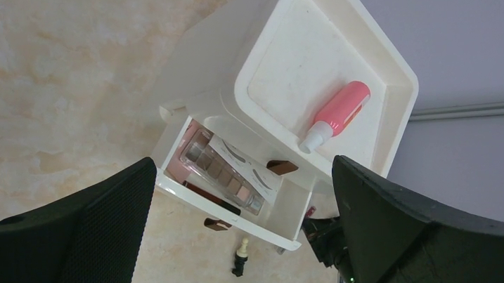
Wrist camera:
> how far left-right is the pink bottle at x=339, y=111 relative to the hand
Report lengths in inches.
4.2 inches right.
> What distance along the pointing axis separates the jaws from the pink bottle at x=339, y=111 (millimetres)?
149 millimetres.
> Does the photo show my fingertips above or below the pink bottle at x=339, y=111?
Below.
